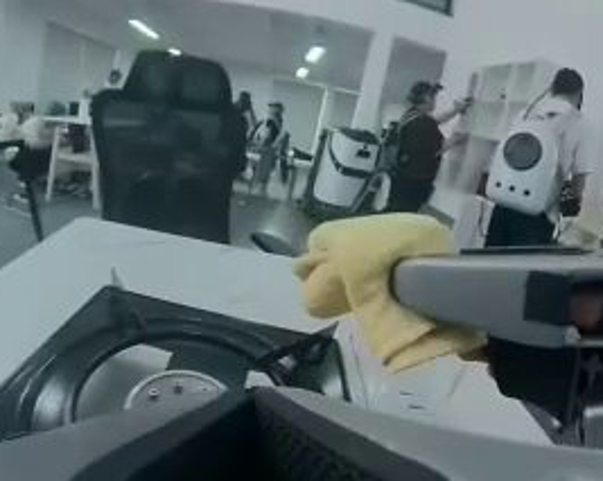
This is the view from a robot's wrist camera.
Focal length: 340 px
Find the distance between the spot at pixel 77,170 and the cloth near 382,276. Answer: 349.8 cm
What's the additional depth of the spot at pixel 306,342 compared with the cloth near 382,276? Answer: 9.8 cm
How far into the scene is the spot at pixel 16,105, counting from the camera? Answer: 385.9 cm
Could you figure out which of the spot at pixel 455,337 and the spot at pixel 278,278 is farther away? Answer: The spot at pixel 278,278
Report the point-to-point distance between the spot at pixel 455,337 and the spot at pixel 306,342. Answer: 13.8 cm
